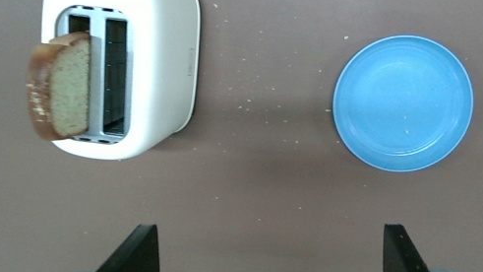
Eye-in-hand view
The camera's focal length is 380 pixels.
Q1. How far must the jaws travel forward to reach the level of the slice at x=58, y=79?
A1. 20.6 centimetres

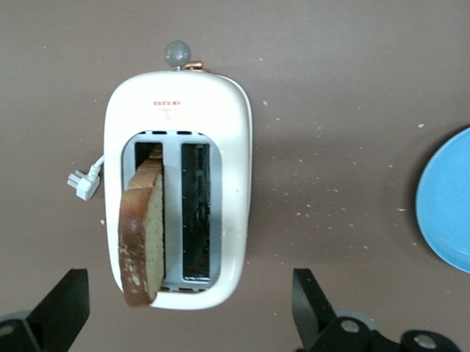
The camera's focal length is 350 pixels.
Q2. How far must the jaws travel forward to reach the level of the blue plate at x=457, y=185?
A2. 26.5 centimetres

